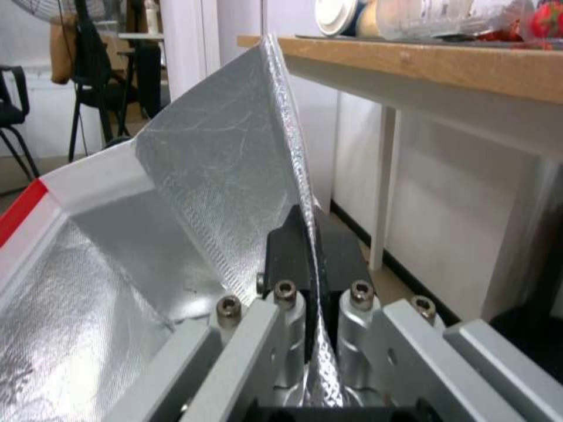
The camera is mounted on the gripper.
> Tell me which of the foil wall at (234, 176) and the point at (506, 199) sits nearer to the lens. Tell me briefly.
That would be the foil wall at (234, 176).
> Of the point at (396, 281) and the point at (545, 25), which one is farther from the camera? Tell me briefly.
The point at (396, 281) is the more distant one.
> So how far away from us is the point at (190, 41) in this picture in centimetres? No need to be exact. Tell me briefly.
107 centimeters, roughly.
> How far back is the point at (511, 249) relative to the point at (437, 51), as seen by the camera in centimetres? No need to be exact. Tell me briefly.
Roughly 64 centimeters.
